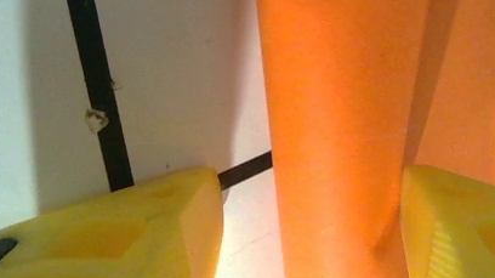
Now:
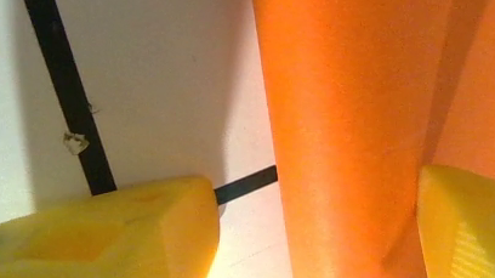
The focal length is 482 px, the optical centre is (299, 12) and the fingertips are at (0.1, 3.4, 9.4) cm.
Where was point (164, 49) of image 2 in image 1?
[179, 31]
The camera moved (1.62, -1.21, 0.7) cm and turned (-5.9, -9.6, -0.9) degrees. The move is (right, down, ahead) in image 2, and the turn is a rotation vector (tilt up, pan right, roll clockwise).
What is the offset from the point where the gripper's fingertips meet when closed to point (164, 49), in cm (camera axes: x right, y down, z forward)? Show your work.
In image 1: (179, 31)
Lens distortion: small
Corrected for the turn = (179, 31) rotated by (5.9, 9.6, 0.9) degrees = (262, -20)
Disparity in x = 262 - 164 = 98 px
Pixels from centre = 262 - 299 = -37 px
Depth = (focal length · move right - pixels from centre · move ahead) / disparity = (482 · 1.62 - (-37) · 0.7) / 98 = (780.84 - (-25.9)) / 98 = 806.74 / 98 = 8.2 cm
Right of the camera = (x - centre x) · depth / focal length = (164 - 299) · 8.2 / 482 = -2.3 cm
Down from the camera = (y - centre y) · depth / focal length = (49 - 12) · 8.2 / 482 = 0.6 cm
Offset = (right, down, depth) - fingertips = (-2.3, 0.6, 8.2) - (0.1, 3.4, 9.4) = (-2.4, -2.8, -1.2) cm
Would closing now pinch that exact spot? no
